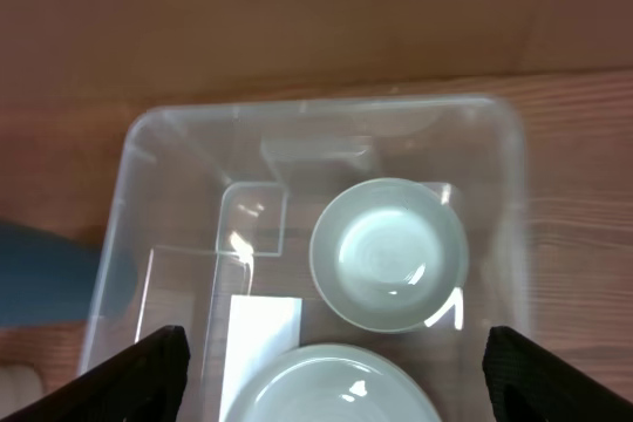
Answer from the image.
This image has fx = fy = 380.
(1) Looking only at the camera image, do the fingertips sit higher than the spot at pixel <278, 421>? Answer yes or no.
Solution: yes
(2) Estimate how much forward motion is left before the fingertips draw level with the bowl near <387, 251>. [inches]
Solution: 8.2 in
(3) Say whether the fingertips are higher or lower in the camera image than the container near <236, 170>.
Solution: lower
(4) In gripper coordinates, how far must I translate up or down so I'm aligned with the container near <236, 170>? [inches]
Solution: down 1.8 in
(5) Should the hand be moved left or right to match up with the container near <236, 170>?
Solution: left
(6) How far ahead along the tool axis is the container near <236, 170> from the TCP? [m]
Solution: 0.277 m
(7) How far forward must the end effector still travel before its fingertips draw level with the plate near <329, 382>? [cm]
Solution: 15.8 cm
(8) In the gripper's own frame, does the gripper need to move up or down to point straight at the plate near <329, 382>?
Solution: down
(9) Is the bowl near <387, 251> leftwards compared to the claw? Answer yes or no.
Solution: no
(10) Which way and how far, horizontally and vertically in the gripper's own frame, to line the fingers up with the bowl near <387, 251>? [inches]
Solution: right 1.8 in; down 3.8 in
